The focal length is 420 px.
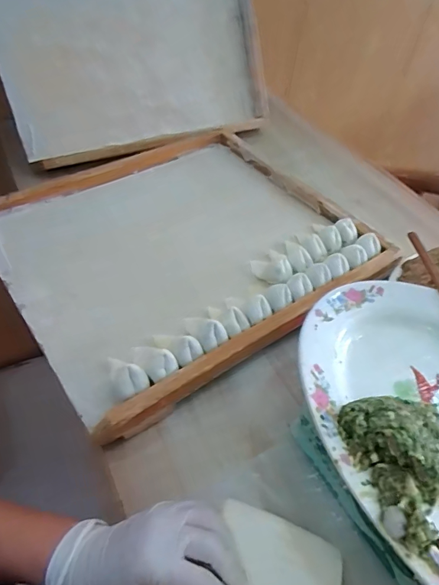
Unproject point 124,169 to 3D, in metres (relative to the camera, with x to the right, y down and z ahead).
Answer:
(-0.157, -0.203, 0.697)

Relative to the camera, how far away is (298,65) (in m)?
1.17

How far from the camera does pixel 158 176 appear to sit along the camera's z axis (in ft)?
2.34

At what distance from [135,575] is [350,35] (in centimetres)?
133.1

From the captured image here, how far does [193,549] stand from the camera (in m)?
0.29

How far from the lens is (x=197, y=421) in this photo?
17.15 inches

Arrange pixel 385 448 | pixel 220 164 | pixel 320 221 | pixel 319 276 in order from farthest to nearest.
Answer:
pixel 220 164, pixel 320 221, pixel 319 276, pixel 385 448

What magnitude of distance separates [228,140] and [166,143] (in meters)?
0.11

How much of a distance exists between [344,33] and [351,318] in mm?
1068

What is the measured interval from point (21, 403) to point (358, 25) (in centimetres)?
138.2

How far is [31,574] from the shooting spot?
0.33 metres

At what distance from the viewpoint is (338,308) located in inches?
16.11

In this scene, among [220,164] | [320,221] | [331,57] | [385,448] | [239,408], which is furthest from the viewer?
[331,57]

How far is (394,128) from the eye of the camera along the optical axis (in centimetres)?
150.1

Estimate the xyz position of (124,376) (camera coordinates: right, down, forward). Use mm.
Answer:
(-95, 84, 416)

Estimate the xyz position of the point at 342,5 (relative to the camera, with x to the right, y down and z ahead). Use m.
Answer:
(0.317, -0.737, 1.111)

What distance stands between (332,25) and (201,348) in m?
1.08

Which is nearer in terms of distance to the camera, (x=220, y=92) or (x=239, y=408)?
(x=239, y=408)

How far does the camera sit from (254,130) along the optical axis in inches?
33.49

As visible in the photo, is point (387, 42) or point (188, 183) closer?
point (188, 183)

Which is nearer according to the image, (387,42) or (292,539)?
(292,539)

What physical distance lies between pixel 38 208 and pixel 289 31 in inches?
32.66

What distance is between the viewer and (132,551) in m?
0.29
